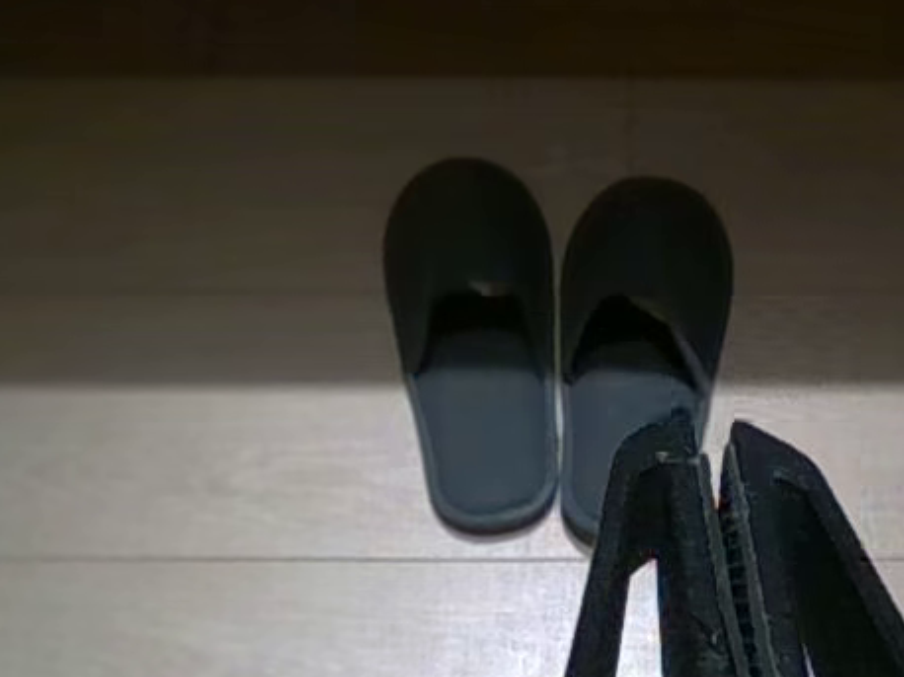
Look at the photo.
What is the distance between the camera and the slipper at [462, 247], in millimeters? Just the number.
814

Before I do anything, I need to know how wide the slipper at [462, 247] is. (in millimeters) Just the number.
97

